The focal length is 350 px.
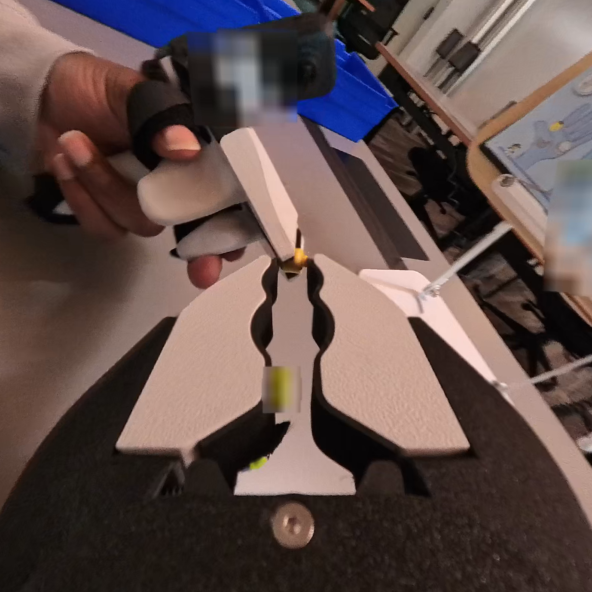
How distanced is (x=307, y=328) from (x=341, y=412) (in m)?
0.242

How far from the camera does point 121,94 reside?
161 mm

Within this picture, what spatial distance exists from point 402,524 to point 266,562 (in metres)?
0.020

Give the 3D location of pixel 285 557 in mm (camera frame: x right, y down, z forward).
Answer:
(-1, 35, 48)

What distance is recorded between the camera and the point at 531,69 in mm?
4028

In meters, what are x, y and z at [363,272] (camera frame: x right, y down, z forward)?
(0.082, -0.029, 0.418)

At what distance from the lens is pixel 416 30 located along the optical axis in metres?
4.589

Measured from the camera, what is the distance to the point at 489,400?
0.241ft

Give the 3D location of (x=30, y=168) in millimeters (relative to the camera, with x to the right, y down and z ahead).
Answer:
(-147, -71, 187)

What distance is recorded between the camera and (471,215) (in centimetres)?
192.7

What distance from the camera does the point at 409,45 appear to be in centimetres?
455.3

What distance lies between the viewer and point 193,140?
0.472 ft

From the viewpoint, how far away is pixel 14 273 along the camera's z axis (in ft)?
0.652

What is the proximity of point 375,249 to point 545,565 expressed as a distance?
1.487 feet

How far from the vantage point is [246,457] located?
7.5 centimetres

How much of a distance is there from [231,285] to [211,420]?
4.9cm
